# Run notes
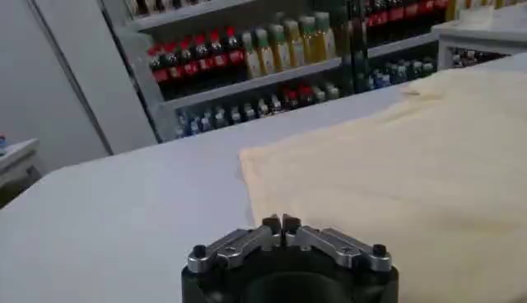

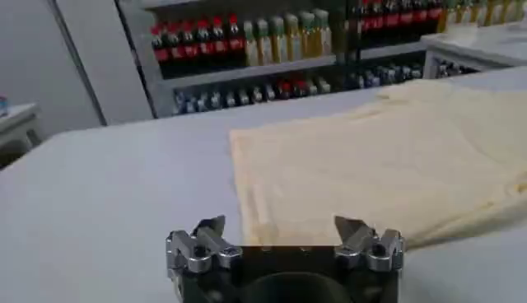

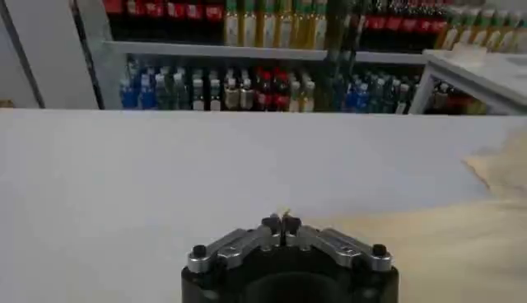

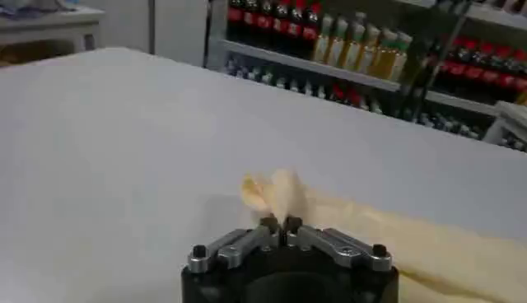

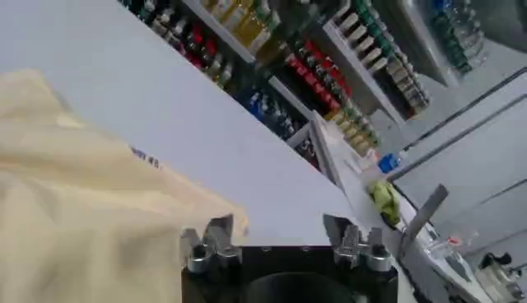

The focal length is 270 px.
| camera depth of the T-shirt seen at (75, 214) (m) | 0.21 |
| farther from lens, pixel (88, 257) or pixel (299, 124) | pixel (299, 124) |
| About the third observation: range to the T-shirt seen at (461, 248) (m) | 0.25 |
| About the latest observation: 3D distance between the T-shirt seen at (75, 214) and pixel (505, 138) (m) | 3.78 |
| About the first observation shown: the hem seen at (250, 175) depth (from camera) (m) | 0.39 |
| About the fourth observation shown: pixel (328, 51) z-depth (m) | 1.28 |
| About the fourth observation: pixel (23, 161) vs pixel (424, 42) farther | pixel (424, 42) |
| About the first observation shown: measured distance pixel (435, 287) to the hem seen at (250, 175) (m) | 0.26 |
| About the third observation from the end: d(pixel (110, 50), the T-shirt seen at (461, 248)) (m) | 1.23 |
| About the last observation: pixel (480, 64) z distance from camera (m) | 1.54 |
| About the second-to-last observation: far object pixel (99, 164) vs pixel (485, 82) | pixel (485, 82) |
